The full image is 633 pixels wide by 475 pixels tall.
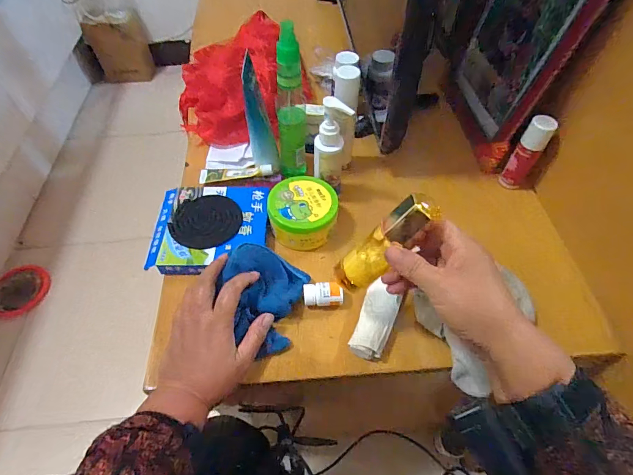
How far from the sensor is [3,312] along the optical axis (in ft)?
3.691

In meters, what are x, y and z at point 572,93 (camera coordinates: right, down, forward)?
(0.345, -0.194, 0.497)

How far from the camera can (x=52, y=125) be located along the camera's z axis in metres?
1.575

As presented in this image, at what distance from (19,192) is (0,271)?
27.1 centimetres

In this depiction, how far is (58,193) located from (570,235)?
1.639 m

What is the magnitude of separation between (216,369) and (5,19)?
5.236ft

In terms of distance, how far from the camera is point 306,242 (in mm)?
502

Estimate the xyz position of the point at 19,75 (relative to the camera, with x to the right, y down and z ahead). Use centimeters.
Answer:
(-110.2, -59.9, 136.7)

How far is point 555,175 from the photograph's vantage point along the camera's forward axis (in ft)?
1.783

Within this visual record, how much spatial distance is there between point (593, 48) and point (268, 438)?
703mm

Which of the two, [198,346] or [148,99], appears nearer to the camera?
[198,346]

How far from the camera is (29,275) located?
1.194m

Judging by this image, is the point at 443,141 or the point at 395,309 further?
the point at 443,141

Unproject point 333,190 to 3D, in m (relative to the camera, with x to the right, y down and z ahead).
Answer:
(0.023, -0.065, 0.514)

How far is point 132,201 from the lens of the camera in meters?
1.456

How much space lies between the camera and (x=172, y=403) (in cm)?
35.1

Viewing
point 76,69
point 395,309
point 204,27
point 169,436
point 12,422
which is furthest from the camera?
point 76,69

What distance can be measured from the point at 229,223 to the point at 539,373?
39.4 centimetres

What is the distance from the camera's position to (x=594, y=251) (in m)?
0.494

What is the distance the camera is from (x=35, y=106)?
146.7 centimetres

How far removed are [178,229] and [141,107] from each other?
146.1 cm

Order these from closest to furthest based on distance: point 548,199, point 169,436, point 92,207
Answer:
point 169,436
point 548,199
point 92,207

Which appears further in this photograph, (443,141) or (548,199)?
(443,141)
